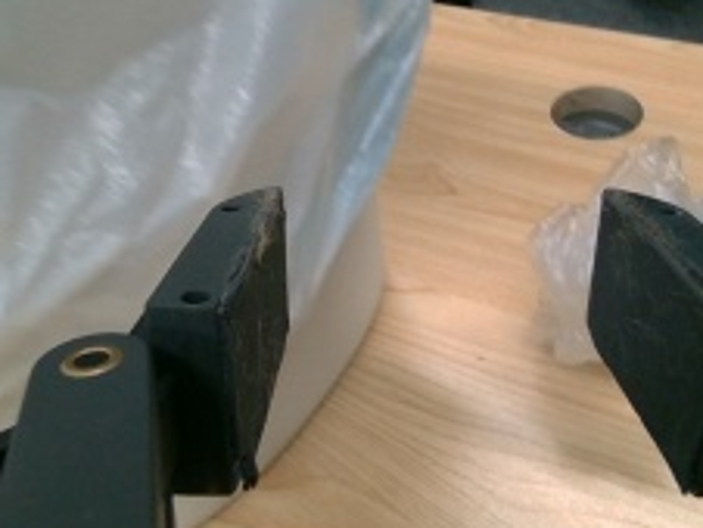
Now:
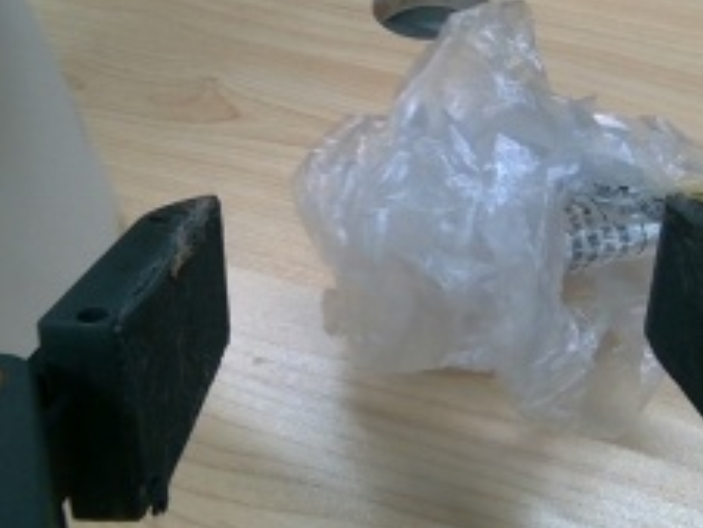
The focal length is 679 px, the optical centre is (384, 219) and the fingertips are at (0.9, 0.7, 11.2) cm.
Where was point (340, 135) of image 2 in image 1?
[556, 216]
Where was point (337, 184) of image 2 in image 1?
[559, 247]
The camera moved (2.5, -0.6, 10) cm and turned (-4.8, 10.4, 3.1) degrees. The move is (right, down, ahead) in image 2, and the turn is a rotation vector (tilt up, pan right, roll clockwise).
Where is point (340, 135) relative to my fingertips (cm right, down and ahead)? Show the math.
Same point in image 1: (556, 216)
Lens distortion: small
Without the rotation = (556, 216) rotated by (4.8, -10.4, -3.1) degrees = (428, 154)
Parallax in x = 428 − 340 = 88 px
Pixels from centre = 428 − 384 = 44 px
Depth = (focal length × move right − pixels from centre × move ahead) ÷ parallax = (679 × 2.5 − 44 × 10) ÷ 88 = (1697.5 − 440) ÷ 88 = 1257.5 ÷ 88 = 14.3 cm
Right of the camera = (x − centre x) × depth ÷ focal length = (340 − 384) × 14.3 ÷ 679 = -0.9 cm
Down from the camera = (y − centre y) × depth ÷ focal length = (135 − 219) × 14.3 ÷ 679 = -1.8 cm
Offset = (right, down, depth) − fingertips = (-0.9, -1.8, 14.3) − (0.9, 0.7, 11.2) = (-1.8, -2.5, 3.1) cm
Between the fingers? no
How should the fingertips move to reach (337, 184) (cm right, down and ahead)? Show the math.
Same point in image 1: (559, 247)
Lens distortion: small
Without the rotation = (559, 247) rotated by (4.8, -10.4, -3.1) degrees = (432, 184)
Parallax in x = 432 − 337 = 95 px
Pixels from centre = 432 − 384 = 48 px
Depth = (focal length × move right − pixels from centre × move ahead) ÷ parallax = (679 × 2.5 − 48 × 10) ÷ 95 = (1697.5 − 480) ÷ 95 = 1217.5 ÷ 95 = 12.8 cm
Right of the camera = (x − centre x) × depth ÷ focal length = (337 − 384) × 12.8 ÷ 679 = -0.9 cm
Down from the camera = (y − centre y) × depth ÷ focal length = (184 − 219) × 12.8 ÷ 679 = -0.7 cm
Offset = (right, down, depth) − fingertips = (-0.9, -0.7, 12.8) − (0.9, 0.7, 11.2) = (-1.8, -1.4, 1.6) cm
Between the fingers? no
